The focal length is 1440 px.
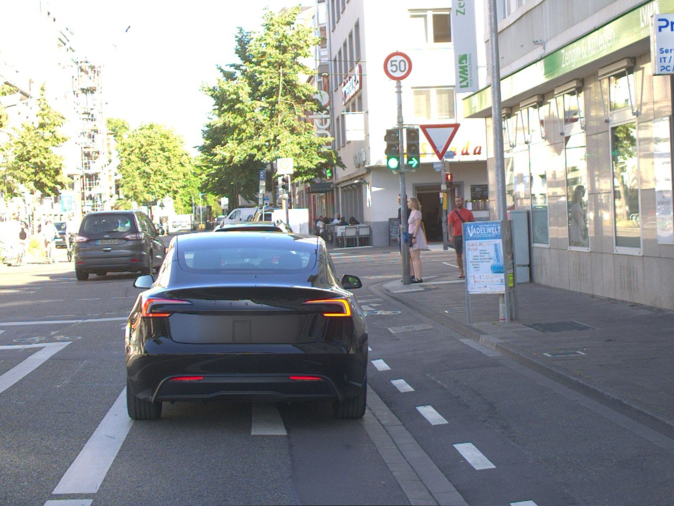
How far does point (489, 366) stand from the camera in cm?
1445

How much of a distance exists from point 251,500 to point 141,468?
130 centimetres

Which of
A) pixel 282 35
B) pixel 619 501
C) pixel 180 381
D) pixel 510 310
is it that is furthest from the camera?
pixel 282 35

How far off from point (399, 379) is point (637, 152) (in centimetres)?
755

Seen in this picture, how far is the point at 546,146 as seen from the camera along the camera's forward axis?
2544 cm

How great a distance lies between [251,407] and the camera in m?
10.1

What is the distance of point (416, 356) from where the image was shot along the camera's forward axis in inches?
629

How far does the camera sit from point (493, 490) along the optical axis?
8274 mm

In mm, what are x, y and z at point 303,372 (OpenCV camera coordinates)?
(-235, 829, 10099)

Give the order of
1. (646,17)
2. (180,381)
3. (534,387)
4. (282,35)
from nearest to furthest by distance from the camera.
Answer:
(180,381) → (534,387) → (646,17) → (282,35)

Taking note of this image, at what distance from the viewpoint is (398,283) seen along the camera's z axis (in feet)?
102

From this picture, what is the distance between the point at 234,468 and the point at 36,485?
4.30 feet

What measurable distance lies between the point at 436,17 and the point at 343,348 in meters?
49.2

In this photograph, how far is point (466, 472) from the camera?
8828 mm

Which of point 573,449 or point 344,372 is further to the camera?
point 344,372

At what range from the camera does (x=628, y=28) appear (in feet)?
59.1

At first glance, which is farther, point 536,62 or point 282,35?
point 282,35

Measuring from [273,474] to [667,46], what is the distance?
9951 mm

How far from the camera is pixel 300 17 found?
202 feet

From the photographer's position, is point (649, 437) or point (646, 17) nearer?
point (649, 437)

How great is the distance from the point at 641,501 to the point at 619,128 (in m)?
13.3

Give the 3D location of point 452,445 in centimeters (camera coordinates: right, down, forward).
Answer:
(80, 132, 1000)

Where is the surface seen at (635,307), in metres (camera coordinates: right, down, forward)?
(4.08, 0.74, 19.70)
